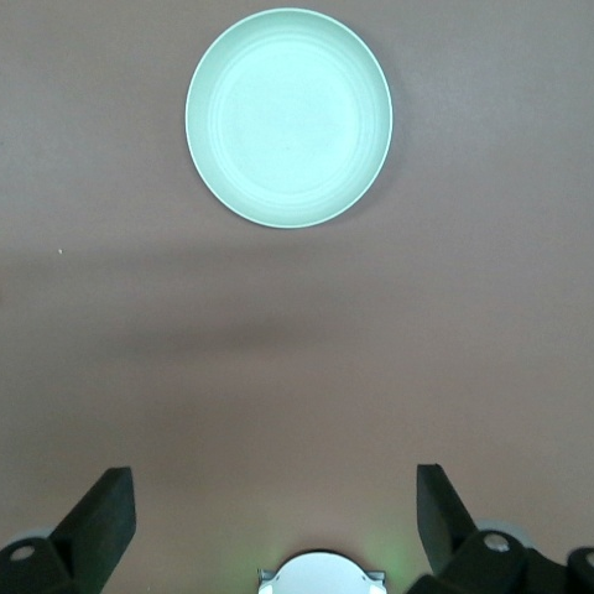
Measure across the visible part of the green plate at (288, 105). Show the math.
True size ~ 22.4 cm
Edge pixels: (186, 118), (391, 118)
Size in pixels = 391 - 186 = 205 px
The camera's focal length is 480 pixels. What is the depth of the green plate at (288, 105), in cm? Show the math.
Depth = focal length * true size / size in pixels = 480 * 22.4 / 205 = 52.4 cm
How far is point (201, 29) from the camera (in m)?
0.517
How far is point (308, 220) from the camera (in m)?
0.552
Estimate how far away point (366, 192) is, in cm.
55.1
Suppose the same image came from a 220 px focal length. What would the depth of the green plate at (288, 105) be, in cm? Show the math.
Depth = focal length * true size / size in pixels = 220 * 22.4 / 205 = 24.0 cm
